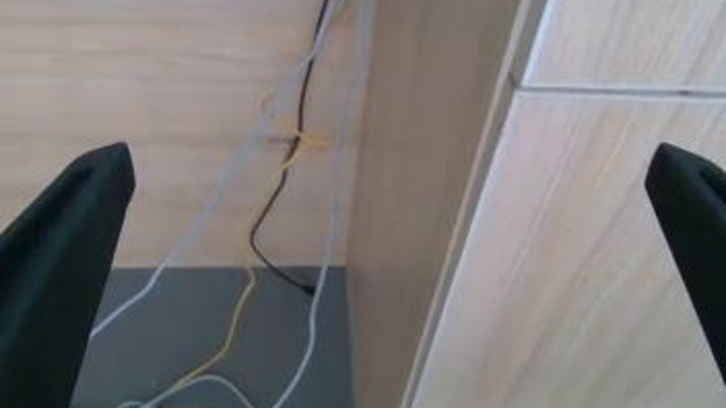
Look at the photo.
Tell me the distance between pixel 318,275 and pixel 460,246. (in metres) 0.740
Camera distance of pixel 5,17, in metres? 0.835
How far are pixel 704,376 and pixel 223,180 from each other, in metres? 0.695
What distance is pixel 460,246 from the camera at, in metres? 0.461
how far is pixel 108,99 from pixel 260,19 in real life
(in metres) 0.247
